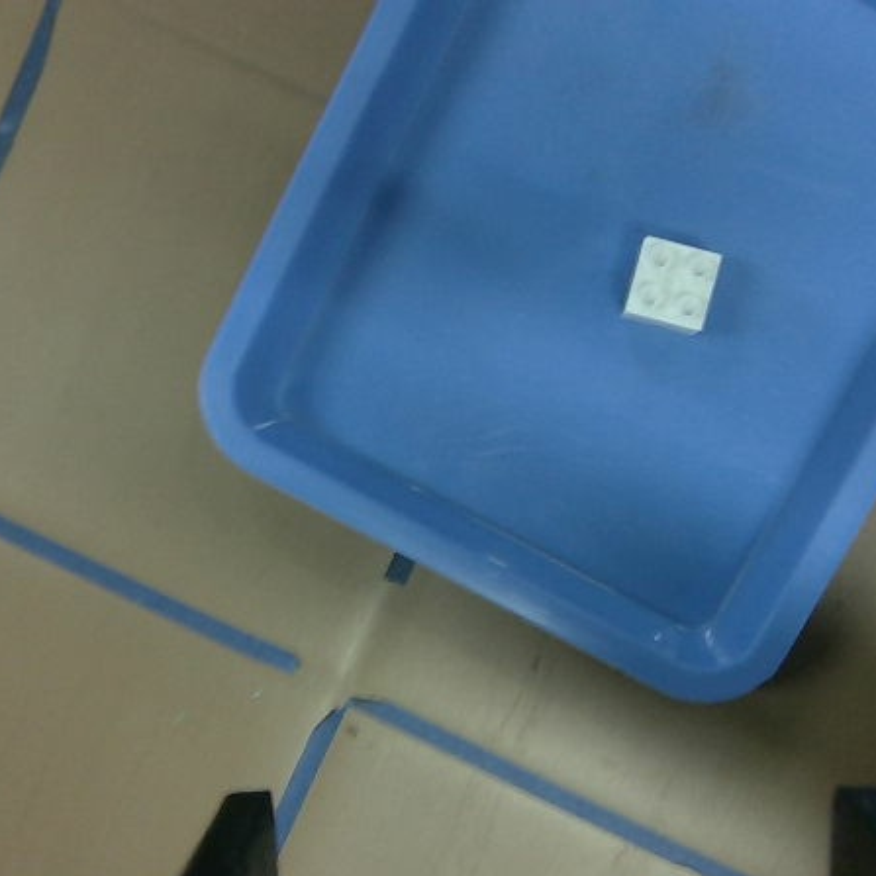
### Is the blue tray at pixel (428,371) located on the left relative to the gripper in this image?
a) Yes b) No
a)

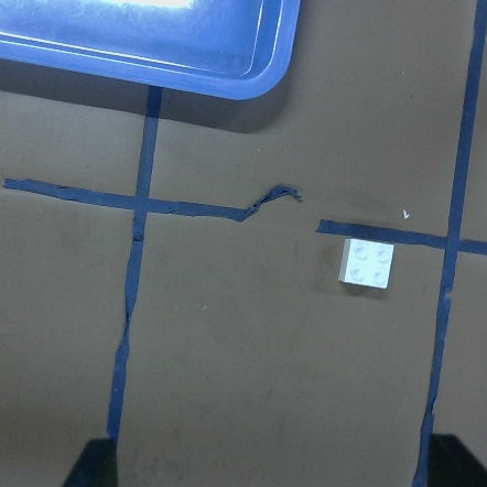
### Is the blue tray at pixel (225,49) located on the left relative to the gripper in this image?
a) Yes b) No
a)

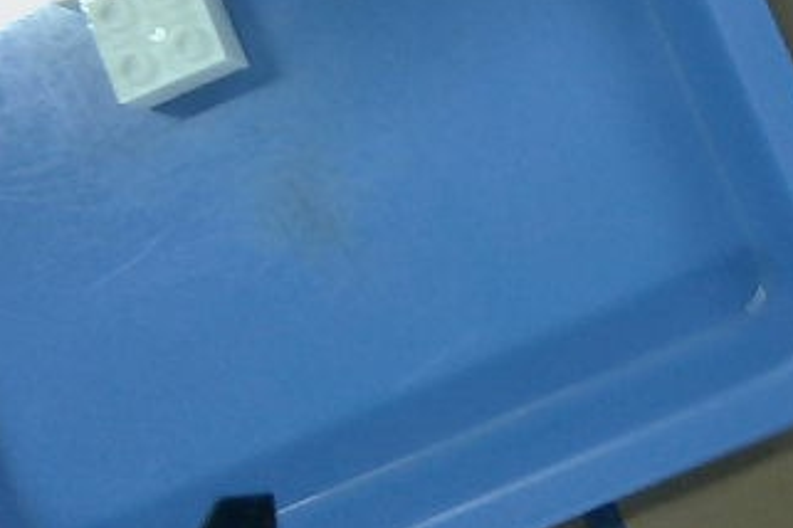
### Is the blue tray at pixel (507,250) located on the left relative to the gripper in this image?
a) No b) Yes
b)

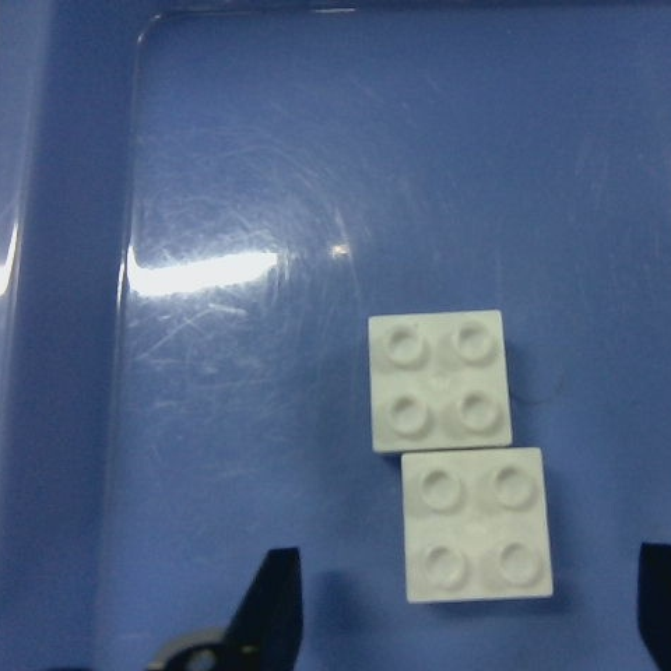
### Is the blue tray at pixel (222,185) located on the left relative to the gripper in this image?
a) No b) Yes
b)

